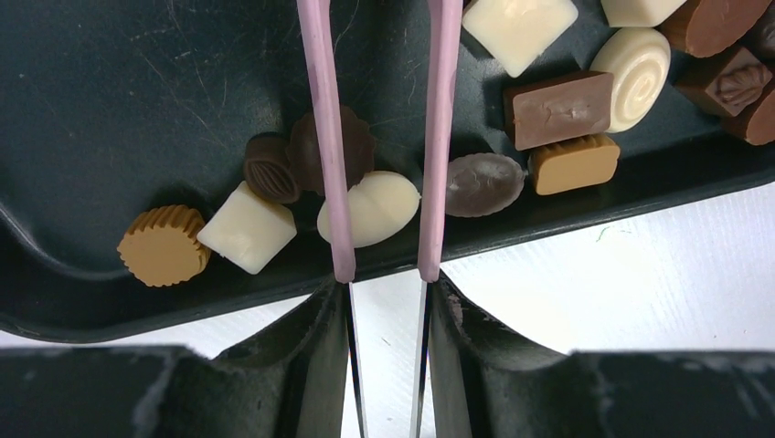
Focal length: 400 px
Prompt: To crop away whatever lies beyond the white square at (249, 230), on the side opposite the brown bar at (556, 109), which edge of the image would you trim, right or left?
a. left
b. right
Response: a.

Prompt: Would a sideways shift to the camera's left take the gripper toward or away from the brown bar?
a. away from
b. toward
Response: a.

Prompt: Seen from the wrist camera, if a straight sideways move brings the gripper against the white square, which side of the white square, right or left, gets touched?
a. left
b. right
Response: b.

Prompt: Picture a shutter sliding down over the image from the top. Which gets covered first: the brown bar or the white square?
a. the brown bar
b. the white square
Response: a.

Prompt: Scanning the photo from its left edge to its right, does the centre come before or after the tray at (146, 82)?
a. after
b. before
Response: a.

